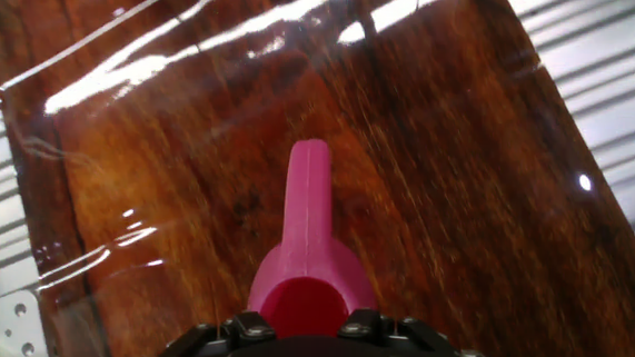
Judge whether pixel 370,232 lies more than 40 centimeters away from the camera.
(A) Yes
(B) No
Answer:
A
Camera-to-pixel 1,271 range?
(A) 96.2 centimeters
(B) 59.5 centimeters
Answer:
B
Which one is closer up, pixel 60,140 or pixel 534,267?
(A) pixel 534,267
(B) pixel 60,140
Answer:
A
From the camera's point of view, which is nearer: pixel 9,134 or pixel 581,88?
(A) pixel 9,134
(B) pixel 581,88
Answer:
B
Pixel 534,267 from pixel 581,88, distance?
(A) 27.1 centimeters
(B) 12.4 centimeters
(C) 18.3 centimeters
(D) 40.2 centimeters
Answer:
C
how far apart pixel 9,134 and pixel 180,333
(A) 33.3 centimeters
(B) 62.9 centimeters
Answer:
A
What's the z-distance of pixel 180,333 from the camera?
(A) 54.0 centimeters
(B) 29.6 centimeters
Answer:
A
